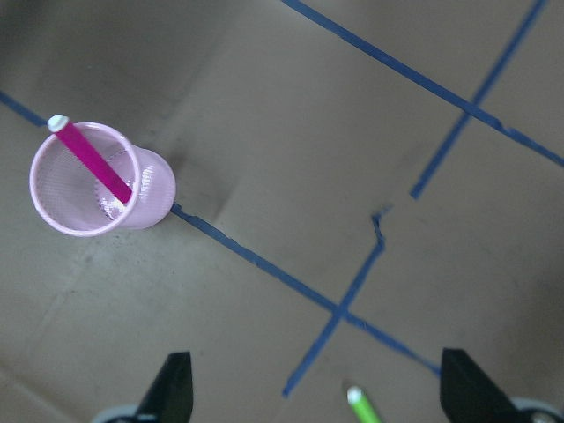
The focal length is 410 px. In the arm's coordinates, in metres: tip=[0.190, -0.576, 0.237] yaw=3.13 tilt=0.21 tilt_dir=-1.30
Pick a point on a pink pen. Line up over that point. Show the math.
Pink pen: at (59, 123)
Going straight down, the gripper lands at: (312, 296)
Error right in the image ≈ -0.186 m
Error up in the image ≈ 0.141 m
Image right, in the arm's axes = (cos(yaw), sin(yaw)) = (cos(3.13), sin(3.13)) = (-1.000, 0.012)
Image up, in the arm's axes = (-sin(yaw), cos(yaw)) = (-0.012, -1.000)
Move = error right × image right + error up × image up = -0.186 × (-1.000, 0.012) + 0.141 × (-0.012, -1.000) = (0.184, -0.143) m
Target = tip + move = (0.190, -0.576) + (0.184, -0.143) = (0.374, -0.719) m
Distance to move = √(0.184² + (-0.143)²) = 0.233 m
Already lined up (within 0.02 m)? 0.233 ≥ 0.02, so no
